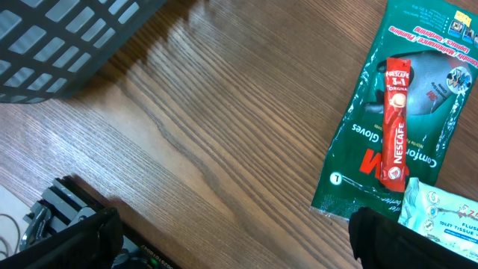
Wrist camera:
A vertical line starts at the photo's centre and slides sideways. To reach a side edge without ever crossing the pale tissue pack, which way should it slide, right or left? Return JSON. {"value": "left"}
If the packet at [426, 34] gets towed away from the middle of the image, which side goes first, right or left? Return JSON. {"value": "right"}
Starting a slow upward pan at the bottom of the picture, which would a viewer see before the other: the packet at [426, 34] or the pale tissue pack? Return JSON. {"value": "the pale tissue pack"}
